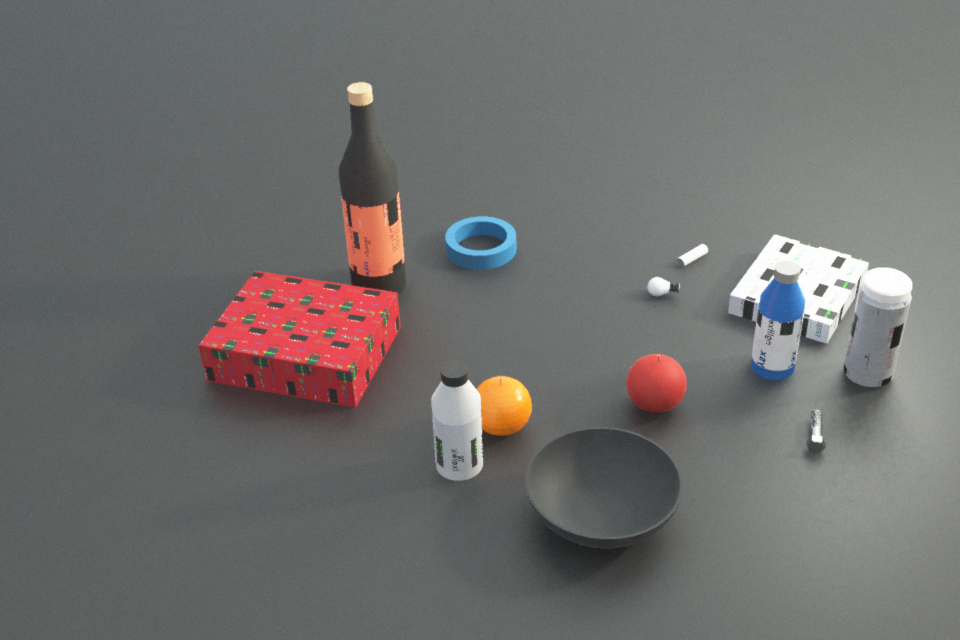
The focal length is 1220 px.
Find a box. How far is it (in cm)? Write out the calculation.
Location: (301, 338)
Edge pixels: (217, 322), (386, 351)
Apparent size = sqrt((386 - 217)^2 + (351 - 322)^2) = 171 px
Real size: about 21.6 cm
Depth = focal length * real size / apparent size = 1220 * 21.6 / 171 = 154.1 cm
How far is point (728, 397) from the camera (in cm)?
148.6
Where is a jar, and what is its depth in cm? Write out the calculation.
Location: (877, 327)
Edge pixels: (866, 386), (890, 269)
Apparent size = sqrt((890 - 866)^2 + (386 - 269)^2) = 119 px
Real size: about 15.0 cm
Depth = focal length * real size / apparent size = 1220 * 15.0 / 119 = 153.8 cm
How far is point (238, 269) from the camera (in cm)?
173.5
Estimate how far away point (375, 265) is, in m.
1.631
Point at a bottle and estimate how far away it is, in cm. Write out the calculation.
Location: (779, 323)
Edge pixels: (757, 316), (801, 323)
Apparent size = sqrt((801 - 757)^2 + (323 - 316)^2) = 45 px
Real size: about 5.3 cm
Depth = focal length * real size / apparent size = 1220 * 5.3 / 45 = 143.7 cm
